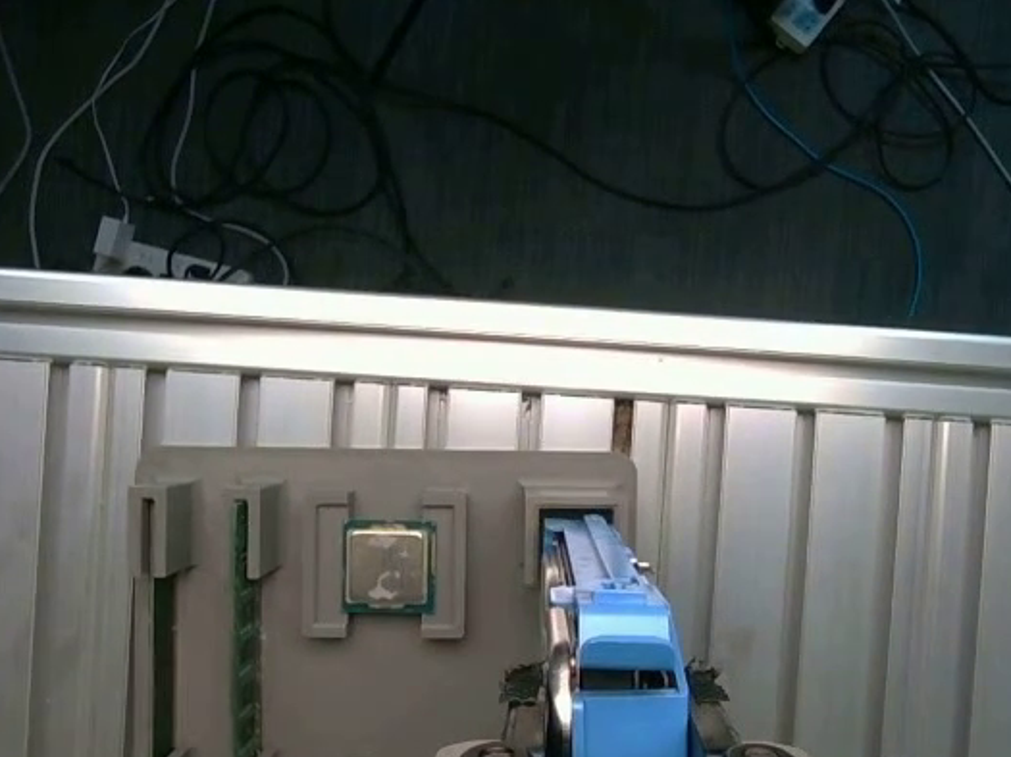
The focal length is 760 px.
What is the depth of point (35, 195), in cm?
114.1
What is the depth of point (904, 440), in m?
0.332
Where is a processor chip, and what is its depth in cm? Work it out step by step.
Position in the image: (388, 553)
Edge pixels: (389, 522), (389, 611)
Size in the image = 611 − 522 = 89 px
Actual size ≈ 3.5 cm
Distance = focal length × actual size / size in the image = 760 × 3.5 / 89 = 29.9 cm
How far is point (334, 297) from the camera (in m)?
0.321
